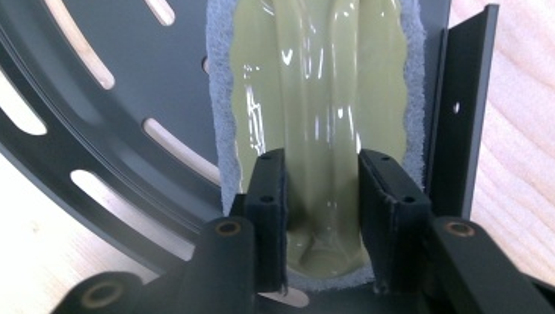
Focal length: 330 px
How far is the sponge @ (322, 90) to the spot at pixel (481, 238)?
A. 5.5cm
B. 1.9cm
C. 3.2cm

A.

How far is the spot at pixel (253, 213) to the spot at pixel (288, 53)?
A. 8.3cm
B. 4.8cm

B.

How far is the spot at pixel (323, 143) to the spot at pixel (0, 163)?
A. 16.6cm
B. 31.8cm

A.

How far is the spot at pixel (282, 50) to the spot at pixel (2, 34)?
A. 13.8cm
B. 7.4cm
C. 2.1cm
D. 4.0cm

A.

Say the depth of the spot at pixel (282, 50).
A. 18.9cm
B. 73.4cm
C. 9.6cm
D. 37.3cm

C.

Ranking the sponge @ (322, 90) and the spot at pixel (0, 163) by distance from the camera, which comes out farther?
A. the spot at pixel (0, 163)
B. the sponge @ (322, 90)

A.

